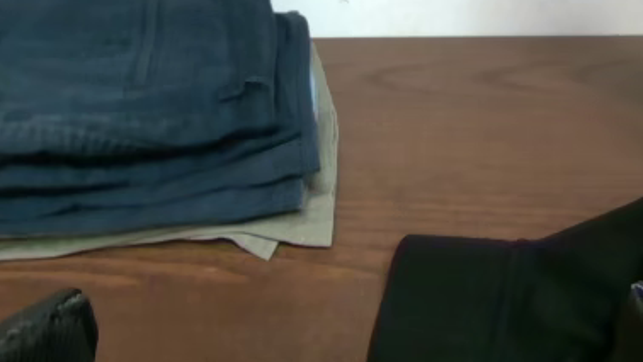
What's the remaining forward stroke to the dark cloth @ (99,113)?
22.4 centimeters
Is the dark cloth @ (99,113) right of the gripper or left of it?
Left
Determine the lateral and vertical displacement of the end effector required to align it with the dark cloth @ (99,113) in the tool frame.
15.3 centimeters to the left, 6.8 centimeters down
